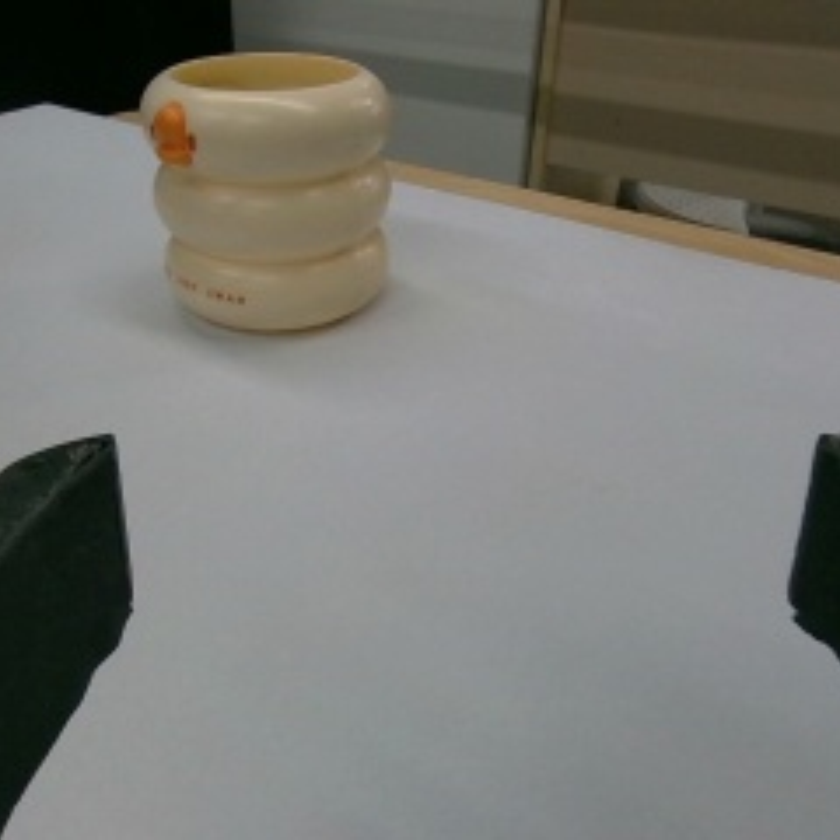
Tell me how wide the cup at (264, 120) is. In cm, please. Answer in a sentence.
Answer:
The cup at (264, 120) is roughly 9.7 cm across.
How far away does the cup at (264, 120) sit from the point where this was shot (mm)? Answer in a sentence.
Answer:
Measured from the camera, the cup at (264, 120) is 278 mm away.
